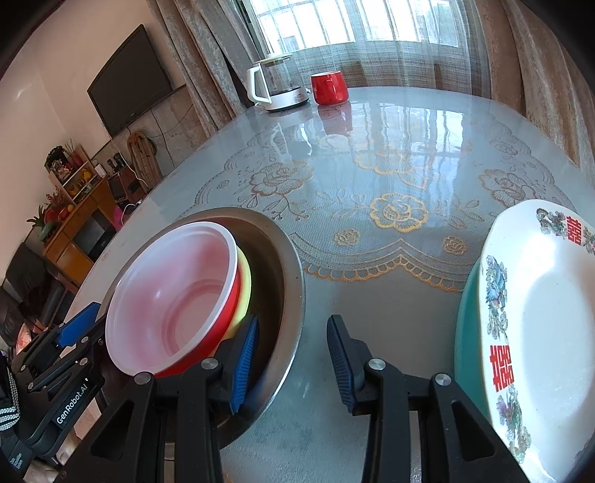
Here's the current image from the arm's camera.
I need to know: is point (146,128) nearer the camera than point (358,270) is? Write 1 for yes and 0 for no.
0
Where along the depth axis is point (232,358), counting from the camera in inches? Roughly is fine.
3 inches
For point (136,116) and point (441,311), which is farther from the camera?
point (136,116)
Distance of point (167,366) from the lens in inches? Roughly is fine.
3 inches
Depth reading at point (393,310) in inches? Roughly is fine.
5 inches
